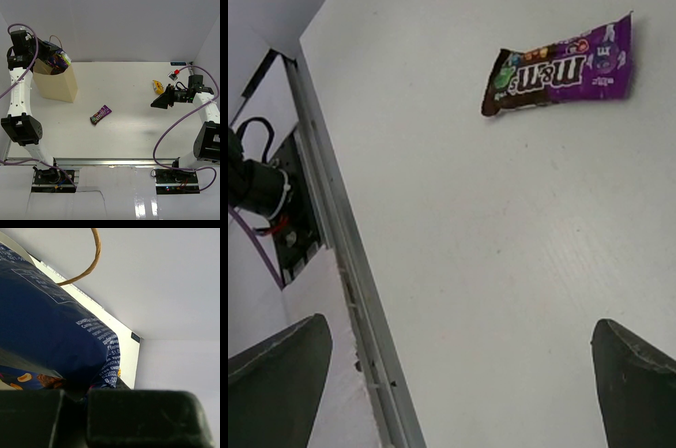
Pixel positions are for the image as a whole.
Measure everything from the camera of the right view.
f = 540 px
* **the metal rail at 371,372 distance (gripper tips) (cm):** 36
